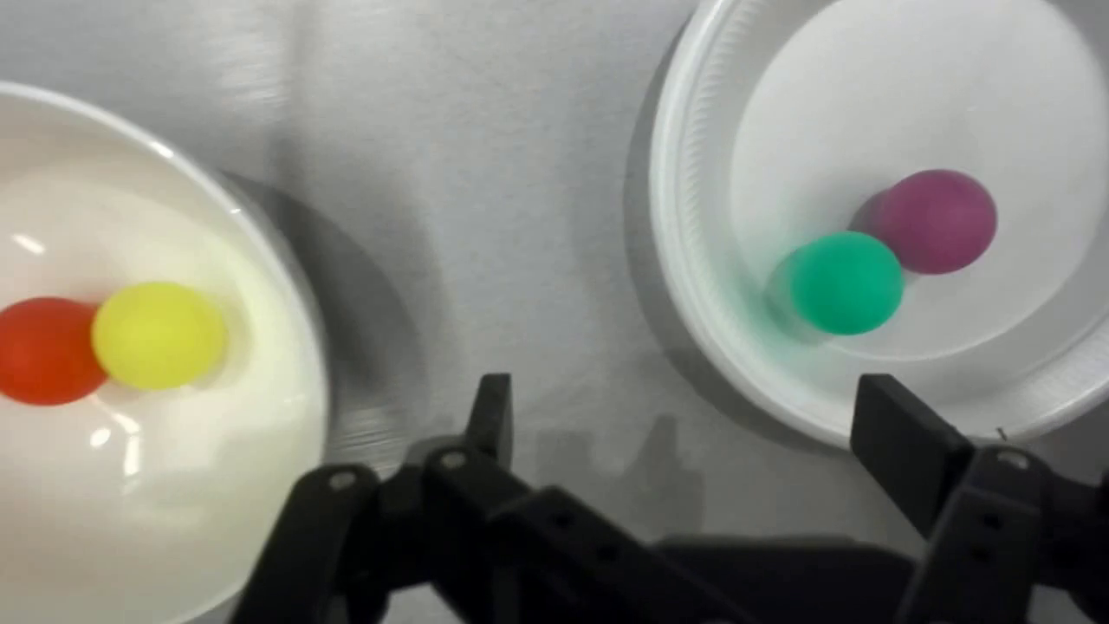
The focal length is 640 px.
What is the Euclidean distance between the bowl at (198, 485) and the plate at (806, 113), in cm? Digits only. 28.1
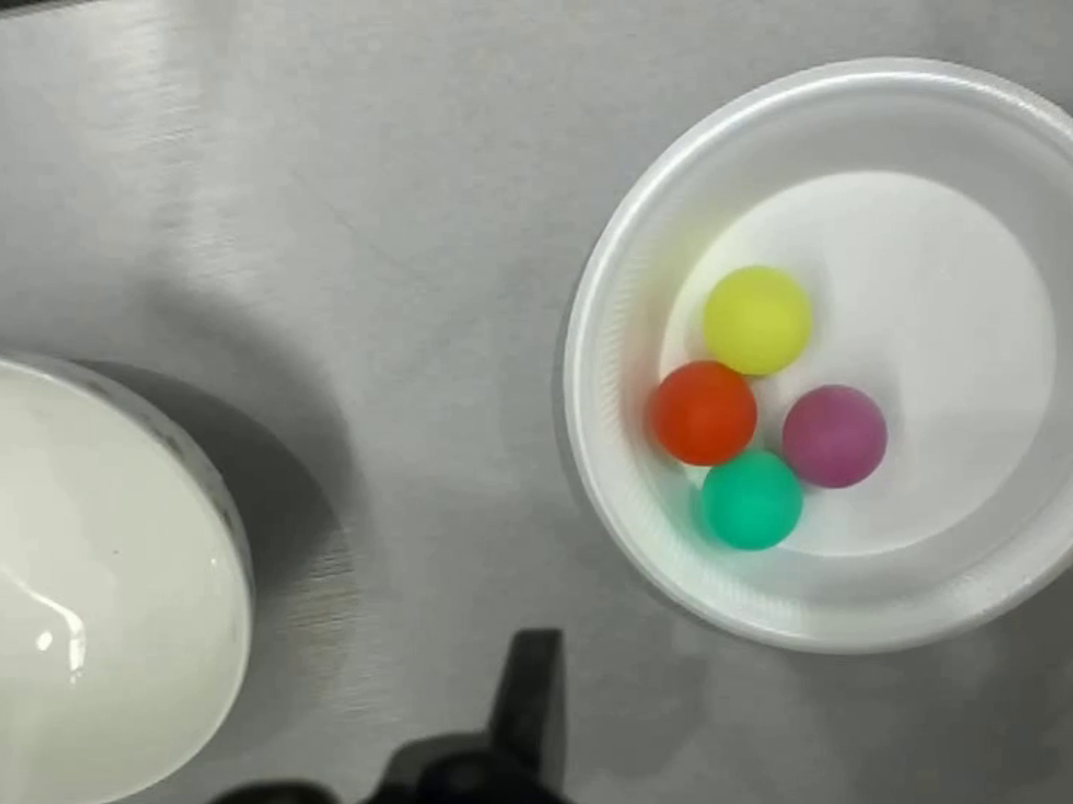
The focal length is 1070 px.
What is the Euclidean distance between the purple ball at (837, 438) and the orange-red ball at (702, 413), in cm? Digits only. 4.9
